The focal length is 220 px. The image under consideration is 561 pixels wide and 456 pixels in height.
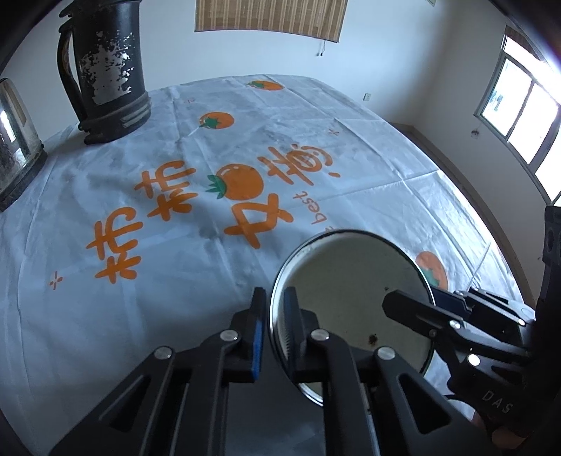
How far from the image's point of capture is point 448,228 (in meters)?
0.222

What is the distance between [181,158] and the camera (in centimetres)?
21.8

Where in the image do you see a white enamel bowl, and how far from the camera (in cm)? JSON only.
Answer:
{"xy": [354, 281], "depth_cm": 12.9}

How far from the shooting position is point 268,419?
0.331 ft

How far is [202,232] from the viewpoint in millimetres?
169

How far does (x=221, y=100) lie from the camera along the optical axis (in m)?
0.325

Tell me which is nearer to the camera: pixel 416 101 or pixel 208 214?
pixel 208 214

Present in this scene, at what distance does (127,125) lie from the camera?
0.774 feet

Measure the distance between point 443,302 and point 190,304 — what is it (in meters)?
0.175

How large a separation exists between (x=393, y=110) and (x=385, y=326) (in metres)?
3.018

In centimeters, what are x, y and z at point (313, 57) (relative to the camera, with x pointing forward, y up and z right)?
(129.9, 154.1, 33.7)

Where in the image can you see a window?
(519,105)

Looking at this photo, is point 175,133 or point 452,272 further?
point 175,133

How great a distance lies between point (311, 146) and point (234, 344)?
0.258 metres

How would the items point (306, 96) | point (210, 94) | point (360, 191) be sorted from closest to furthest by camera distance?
1. point (360, 191)
2. point (210, 94)
3. point (306, 96)

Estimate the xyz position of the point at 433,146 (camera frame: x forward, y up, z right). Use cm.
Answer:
(225.2, 136.4, 232.2)

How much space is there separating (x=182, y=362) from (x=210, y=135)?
26.7cm

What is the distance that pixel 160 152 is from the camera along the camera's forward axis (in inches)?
8.77

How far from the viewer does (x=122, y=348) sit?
109 millimetres
